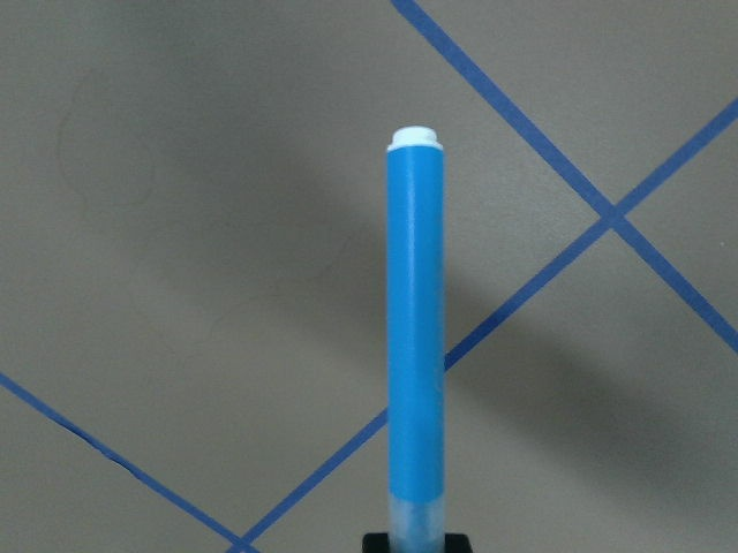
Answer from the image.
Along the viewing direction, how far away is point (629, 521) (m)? about 0.436 metres
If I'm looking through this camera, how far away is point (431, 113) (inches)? about 12.8 inches
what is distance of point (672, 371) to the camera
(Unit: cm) about 38.3 centimetres
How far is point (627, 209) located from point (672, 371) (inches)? about 5.2 inches
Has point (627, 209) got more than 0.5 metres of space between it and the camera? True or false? false
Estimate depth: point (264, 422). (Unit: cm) about 41.3 centimetres
